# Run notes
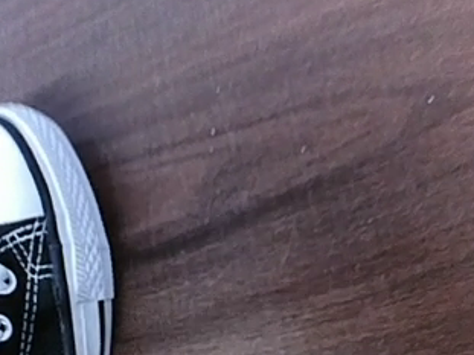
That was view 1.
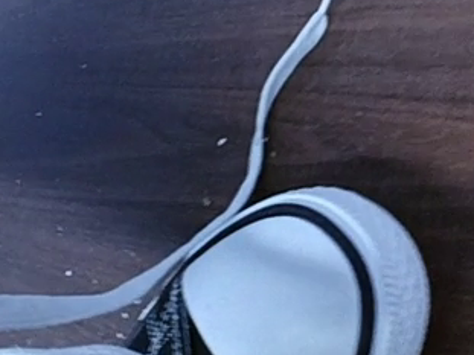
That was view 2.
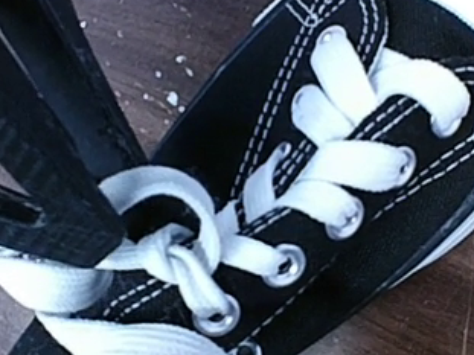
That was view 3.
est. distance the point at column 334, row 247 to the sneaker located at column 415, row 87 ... 3.8 centimetres
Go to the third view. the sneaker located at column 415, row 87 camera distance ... 10.4 centimetres
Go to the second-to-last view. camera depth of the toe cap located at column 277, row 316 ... 13.0 centimetres
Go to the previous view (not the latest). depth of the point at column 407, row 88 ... 17.1 centimetres
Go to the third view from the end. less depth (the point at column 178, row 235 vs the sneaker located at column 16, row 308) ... The sneaker located at column 16, row 308
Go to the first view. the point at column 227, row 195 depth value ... 18.7 centimetres
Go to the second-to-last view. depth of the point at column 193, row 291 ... 15.1 centimetres
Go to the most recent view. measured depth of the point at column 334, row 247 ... 10.9 centimetres
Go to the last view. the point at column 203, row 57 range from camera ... 18.4 centimetres
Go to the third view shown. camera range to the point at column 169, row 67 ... 18.8 centimetres
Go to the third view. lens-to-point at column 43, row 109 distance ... 8.2 centimetres
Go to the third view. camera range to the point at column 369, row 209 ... 11.2 centimetres
